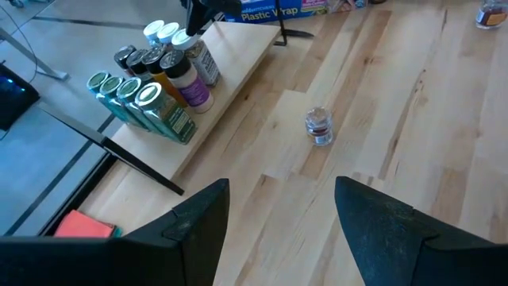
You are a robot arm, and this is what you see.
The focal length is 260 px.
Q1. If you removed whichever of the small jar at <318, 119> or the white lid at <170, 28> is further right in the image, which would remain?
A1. The white lid

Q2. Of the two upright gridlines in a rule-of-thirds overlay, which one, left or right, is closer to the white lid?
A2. Left

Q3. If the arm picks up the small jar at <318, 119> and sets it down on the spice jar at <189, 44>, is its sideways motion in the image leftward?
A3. Yes

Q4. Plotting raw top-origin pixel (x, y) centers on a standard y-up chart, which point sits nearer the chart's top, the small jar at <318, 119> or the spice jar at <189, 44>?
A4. The small jar

